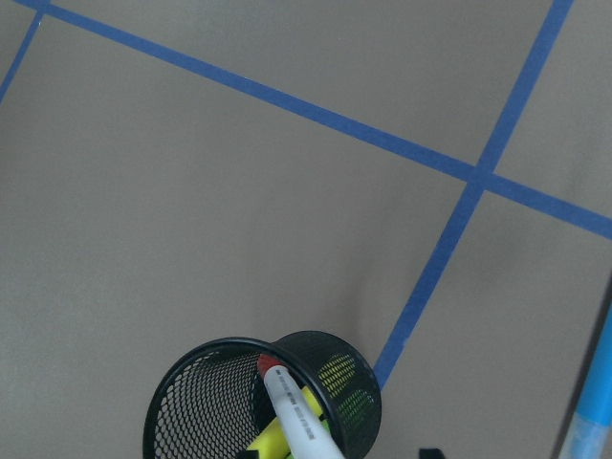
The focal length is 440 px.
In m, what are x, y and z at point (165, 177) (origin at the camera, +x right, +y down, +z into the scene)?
(-0.102, -0.039, 0.323)

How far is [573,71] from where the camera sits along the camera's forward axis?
24.4 cm

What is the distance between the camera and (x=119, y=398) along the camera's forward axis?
0.310 meters

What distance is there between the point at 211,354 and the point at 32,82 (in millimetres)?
327

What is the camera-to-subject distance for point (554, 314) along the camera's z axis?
0.231m

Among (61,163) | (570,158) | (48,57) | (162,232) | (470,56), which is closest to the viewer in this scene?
(570,158)

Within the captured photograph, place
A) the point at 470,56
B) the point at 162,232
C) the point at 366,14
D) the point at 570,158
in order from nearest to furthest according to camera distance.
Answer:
the point at 570,158
the point at 470,56
the point at 366,14
the point at 162,232

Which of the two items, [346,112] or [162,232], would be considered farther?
[162,232]

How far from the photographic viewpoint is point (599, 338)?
223 mm

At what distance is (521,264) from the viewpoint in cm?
23.9

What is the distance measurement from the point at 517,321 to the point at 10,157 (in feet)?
1.339

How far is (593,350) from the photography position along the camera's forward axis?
8.78 inches

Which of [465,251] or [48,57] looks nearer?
[465,251]

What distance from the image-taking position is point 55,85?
0.373m

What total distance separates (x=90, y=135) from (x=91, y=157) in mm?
19

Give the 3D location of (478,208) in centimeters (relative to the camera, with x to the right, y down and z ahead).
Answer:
(9.7, -1.3, 25.0)

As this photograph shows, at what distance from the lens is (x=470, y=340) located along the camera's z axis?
0.242 metres

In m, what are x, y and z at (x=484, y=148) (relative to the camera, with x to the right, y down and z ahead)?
(0.102, -0.047, 0.253)

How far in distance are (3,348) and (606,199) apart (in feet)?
1.410

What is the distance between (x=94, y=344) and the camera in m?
0.323

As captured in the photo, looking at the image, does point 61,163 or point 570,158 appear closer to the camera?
point 570,158

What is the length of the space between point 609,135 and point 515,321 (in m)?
0.110
